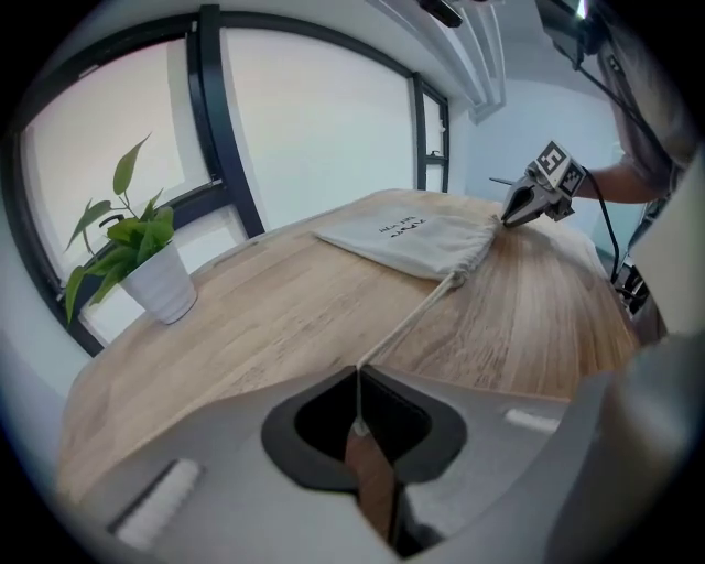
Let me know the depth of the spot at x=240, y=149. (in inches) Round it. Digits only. 19
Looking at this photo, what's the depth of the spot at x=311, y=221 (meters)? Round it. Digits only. 0.42
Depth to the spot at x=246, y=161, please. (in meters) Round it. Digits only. 0.53
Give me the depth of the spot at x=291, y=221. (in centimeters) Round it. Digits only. 81
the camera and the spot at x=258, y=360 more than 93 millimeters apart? yes
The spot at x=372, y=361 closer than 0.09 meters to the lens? no
